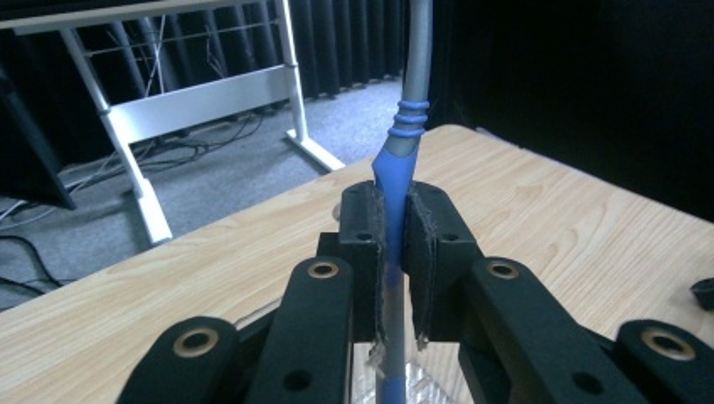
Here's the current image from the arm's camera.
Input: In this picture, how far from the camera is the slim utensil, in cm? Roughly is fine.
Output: 10
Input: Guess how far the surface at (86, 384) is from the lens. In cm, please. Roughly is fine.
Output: 25
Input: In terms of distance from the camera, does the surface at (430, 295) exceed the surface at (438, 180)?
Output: no
